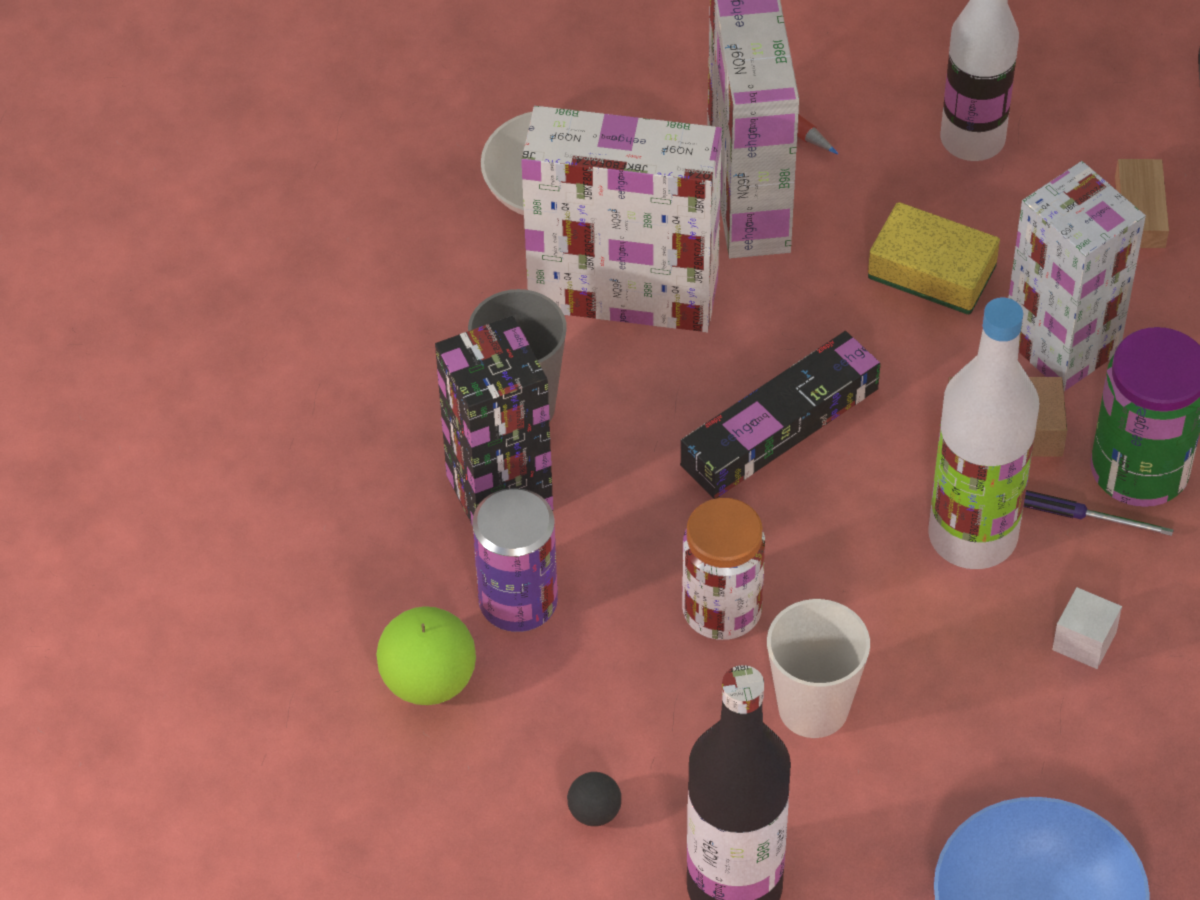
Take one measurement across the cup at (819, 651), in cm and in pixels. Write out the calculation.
True size ≈ 11.2 cm
Endpoints: (810, 600), (834, 732)
Size in pixels = √((834 - 810)² + (732 - 600)²) = 134 px
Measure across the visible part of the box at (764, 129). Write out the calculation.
True size ≈ 6.5 cm
Endpoints: (722, 129), (796, 129)
Size in pixels = 796 - 722 = 74 px
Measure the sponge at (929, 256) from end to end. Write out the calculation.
True size ≈ 10.5 cm
Endpoints: (877, 237), (989, 278)
Size in pixels = √((989 - 877)² + (278 - 237)²) = 119 px
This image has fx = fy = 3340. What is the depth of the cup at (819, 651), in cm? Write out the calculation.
Depth = focal length × true size / size in pixels = 3340 × 11.2 / 134 = 279.2 cm
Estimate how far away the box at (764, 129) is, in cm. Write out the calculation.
Depth = focal length × true size / size in pixels = 3340 × 6.5 / 74 = 293.4 cm
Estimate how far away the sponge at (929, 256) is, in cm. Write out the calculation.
Depth = focal length × true size / size in pixels = 3340 × 10.5 / 119 = 294.7 cm
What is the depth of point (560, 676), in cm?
274.1
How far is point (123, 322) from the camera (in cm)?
296.0
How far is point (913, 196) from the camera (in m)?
3.032
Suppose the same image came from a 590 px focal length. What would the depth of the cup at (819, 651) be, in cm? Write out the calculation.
Depth = focal length × true size / size in pixels = 590 × 11.2 / 134 = 49.3 cm
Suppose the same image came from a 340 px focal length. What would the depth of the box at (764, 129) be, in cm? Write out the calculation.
Depth = focal length × true size / size in pixels = 340 × 6.5 / 74 = 29.9 cm
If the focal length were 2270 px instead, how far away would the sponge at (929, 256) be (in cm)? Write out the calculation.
Depth = focal length × true size / size in pixels = 2270 × 10.5 / 119 = 200.3 cm
